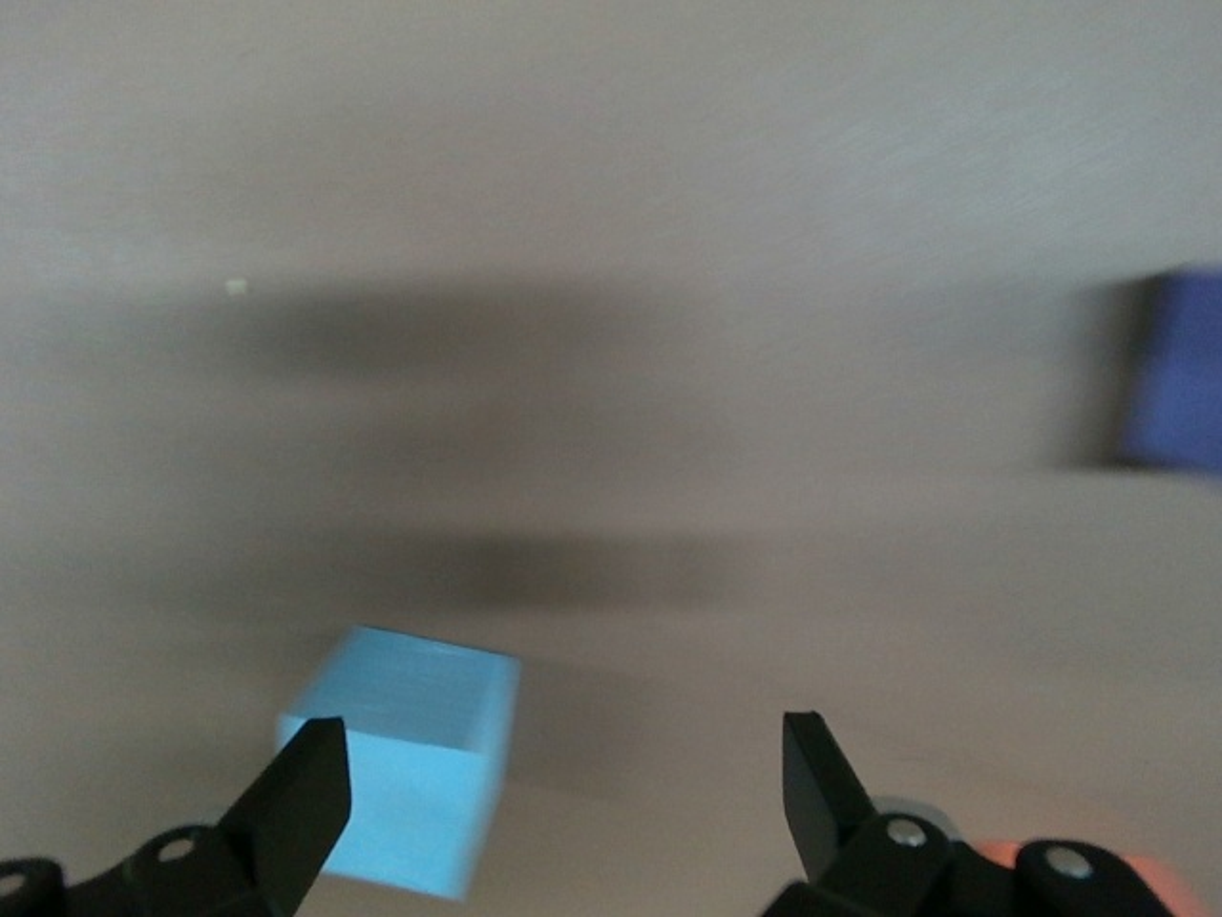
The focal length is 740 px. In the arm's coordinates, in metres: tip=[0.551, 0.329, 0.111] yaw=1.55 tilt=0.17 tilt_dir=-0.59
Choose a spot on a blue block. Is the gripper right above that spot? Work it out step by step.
Blue block: pixel (426, 705)
Where the gripper would land: (610, 546)
Offset right in the picture: about -0.058 m
Offset up in the picture: about -0.040 m
Picture right, in the arm's axes = (cos(yaw), sin(yaw)) = (cos(1.55), sin(1.55)) = (0.021, 1.000)
Picture up, in the arm's axes = (-sin(yaw), cos(yaw)) = (-1.000, 0.021)
Move = offset right * picture right + offset up * picture up = -0.058 * (0.021, 1.000) + (-0.040) * (-1.000, 0.021) = (0.039, -0.059) m
Target = tip + move = (0.551, 0.329) + (0.039, -0.059) = (0.590, 0.270) m
Distance to move = sqrt(0.039^2 + (-0.059)^2) = 0.071 m
Lined up (within 0.02 m)? 0.071 >= 0.02, so no
